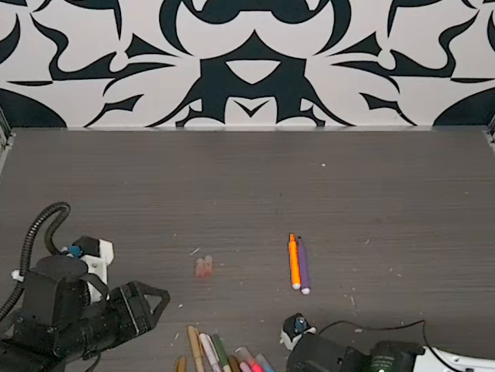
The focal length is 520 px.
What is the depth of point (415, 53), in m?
1.129
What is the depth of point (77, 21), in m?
1.049
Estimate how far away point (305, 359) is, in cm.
62.7
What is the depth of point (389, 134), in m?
1.247
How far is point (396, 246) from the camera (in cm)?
103.6
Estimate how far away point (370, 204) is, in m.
1.128
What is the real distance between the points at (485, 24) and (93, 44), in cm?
81.1
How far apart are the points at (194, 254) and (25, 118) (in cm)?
55.9
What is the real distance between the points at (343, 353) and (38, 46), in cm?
86.7
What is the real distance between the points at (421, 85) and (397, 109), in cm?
7.9
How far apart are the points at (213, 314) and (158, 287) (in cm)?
12.2
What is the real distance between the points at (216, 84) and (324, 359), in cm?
71.1
